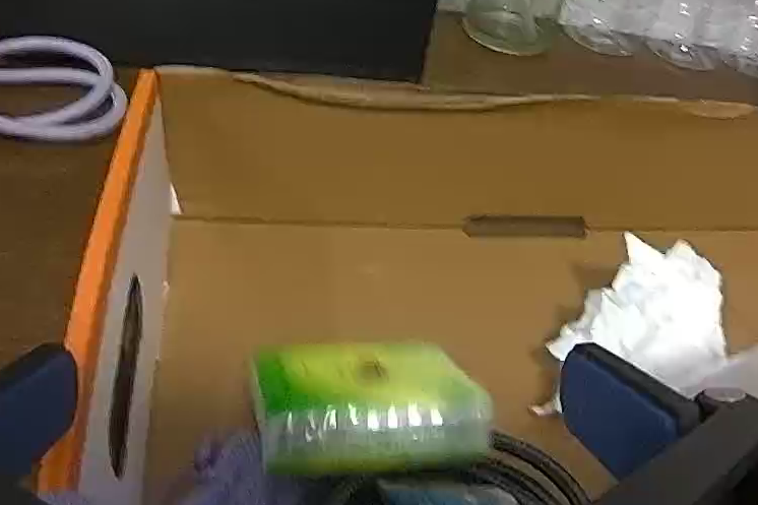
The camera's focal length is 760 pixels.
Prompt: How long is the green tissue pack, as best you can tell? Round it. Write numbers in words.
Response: seven centimetres

